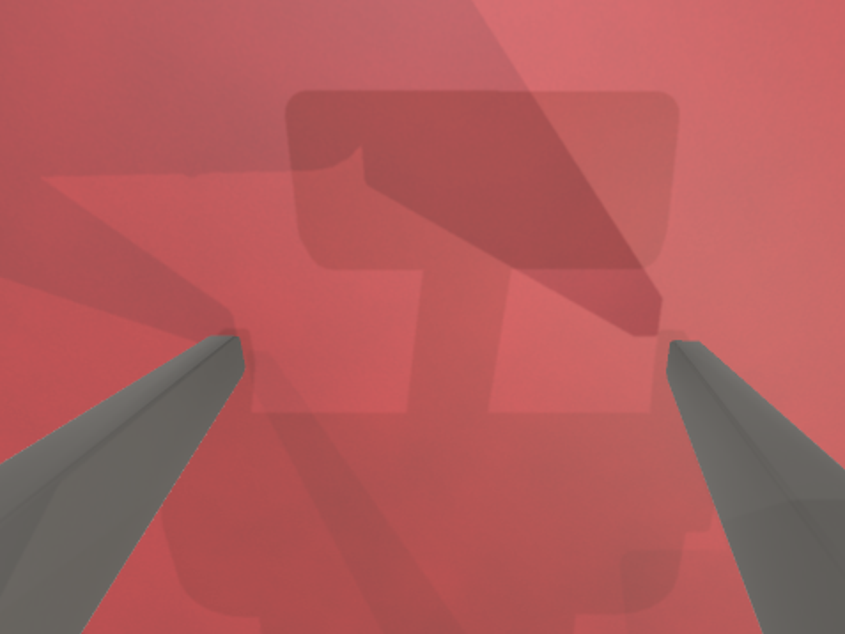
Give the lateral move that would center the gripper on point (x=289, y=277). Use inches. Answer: 1.3 inches left
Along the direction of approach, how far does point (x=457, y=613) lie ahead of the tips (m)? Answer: 0.008 meters
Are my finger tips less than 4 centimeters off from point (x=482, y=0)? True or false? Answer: False
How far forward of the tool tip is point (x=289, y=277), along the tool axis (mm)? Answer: 6 millimeters
